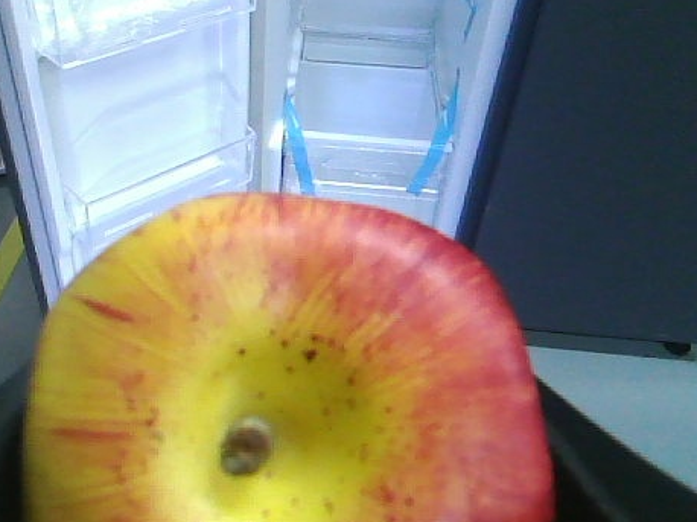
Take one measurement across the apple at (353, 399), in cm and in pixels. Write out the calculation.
Physical size ~ 6.0 cm
Endpoints: (29, 399), (537, 399)
Size in pixels = 537 - 29 = 508 px
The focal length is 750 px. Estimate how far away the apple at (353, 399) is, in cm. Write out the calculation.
Distance = focal length * physical size / size in pixels = 750 * 6.0 / 508 = 8.9 cm
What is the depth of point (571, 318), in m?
1.40
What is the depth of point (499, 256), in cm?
132.1
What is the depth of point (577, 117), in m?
1.13
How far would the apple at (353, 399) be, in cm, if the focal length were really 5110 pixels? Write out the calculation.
Distance = focal length * physical size / size in pixels = 5110 * 6.0 / 508 = 60.4 cm
